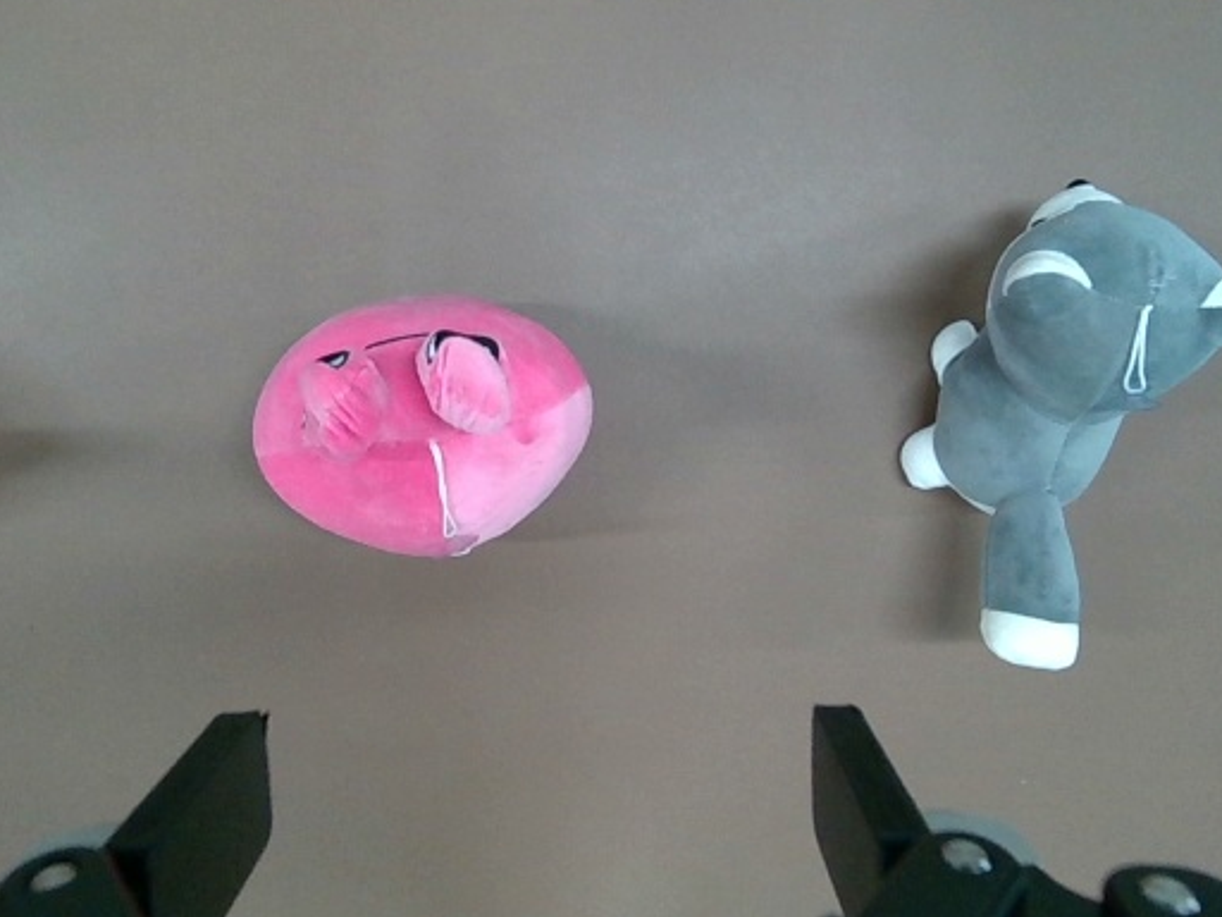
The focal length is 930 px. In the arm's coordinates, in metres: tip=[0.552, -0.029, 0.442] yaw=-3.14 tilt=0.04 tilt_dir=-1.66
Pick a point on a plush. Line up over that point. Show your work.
Plush: pixel (418, 421)
Going straight down, the gripper lands at: (577, 429)
Gap right in the image: about -0.072 m
Gap up in the image: about 0.025 m
Image right, in the arm's axes = (cos(yaw), sin(yaw)) = (cos(-3.14), sin(-3.14)) = (-1.000, -0.002)
Image up, in the arm's axes = (-sin(yaw), cos(yaw)) = (0.002, -1.000)
Move = gap right * image right + gap up * image up = -0.072 * (-1.000, -0.002) + 0.025 * (0.002, -1.000) = (0.072, -0.025) m
New position = tip + move = (0.552, -0.029) + (0.072, -0.025) = (0.624, -0.054) m
Distance to move = sqrt(0.072^2 + (-0.025)^2) = 0.076 m
Already lined up (within 0.02 m)? 0.076 >= 0.02, so no
